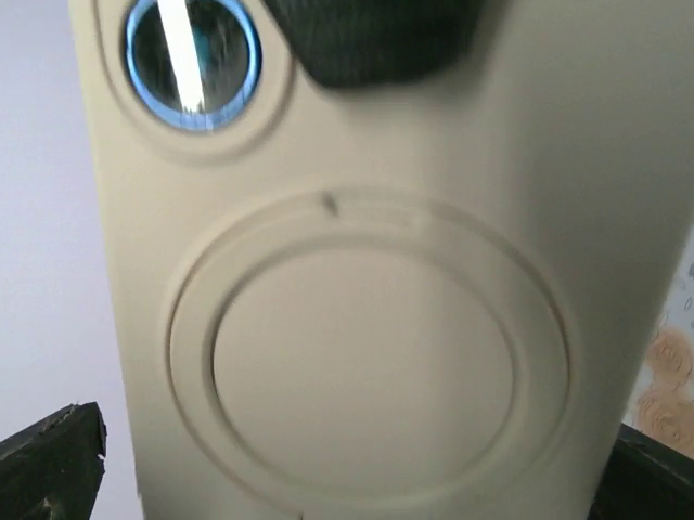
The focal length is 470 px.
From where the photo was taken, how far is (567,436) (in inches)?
2.63

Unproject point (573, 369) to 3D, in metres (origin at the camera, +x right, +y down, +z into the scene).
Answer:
(0.029, 0.014, 0.063)

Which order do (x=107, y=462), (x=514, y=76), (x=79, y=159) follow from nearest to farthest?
(x=514, y=76) → (x=79, y=159) → (x=107, y=462)

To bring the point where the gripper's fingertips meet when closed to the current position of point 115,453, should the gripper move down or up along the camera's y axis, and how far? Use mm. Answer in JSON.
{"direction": "down", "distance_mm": 156}

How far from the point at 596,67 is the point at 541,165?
0.011 metres

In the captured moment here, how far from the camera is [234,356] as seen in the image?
0.064 m

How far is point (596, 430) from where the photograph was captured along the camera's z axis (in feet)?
0.219

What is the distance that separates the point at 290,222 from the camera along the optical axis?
56 millimetres

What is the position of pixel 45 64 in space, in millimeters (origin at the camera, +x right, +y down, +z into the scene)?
(-259, -168, 382)

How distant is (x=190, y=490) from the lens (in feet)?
0.250

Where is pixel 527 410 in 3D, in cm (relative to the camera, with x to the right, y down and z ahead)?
(2.4, 2.0, 6.5)

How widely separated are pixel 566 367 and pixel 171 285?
0.053m

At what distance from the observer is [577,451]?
6.8cm

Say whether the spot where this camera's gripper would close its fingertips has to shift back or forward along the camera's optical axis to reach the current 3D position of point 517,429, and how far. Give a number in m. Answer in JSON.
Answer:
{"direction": "back", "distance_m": 0.029}

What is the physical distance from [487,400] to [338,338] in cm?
2.2

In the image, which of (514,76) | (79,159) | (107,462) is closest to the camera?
(514,76)

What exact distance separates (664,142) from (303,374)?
0.164 feet

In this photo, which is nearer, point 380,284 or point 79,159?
point 380,284

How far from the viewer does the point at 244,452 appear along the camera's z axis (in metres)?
0.070

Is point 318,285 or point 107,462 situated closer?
point 318,285

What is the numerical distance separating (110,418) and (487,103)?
1.604ft

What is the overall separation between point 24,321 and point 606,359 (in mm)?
476

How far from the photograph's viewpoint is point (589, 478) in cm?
7.0

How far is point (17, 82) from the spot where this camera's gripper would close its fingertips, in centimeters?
43.6

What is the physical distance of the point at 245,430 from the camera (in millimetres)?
69

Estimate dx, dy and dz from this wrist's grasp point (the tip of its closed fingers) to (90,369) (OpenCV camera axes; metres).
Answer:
(-0.239, 0.070, 0.334)

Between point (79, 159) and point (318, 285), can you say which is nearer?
point (318, 285)
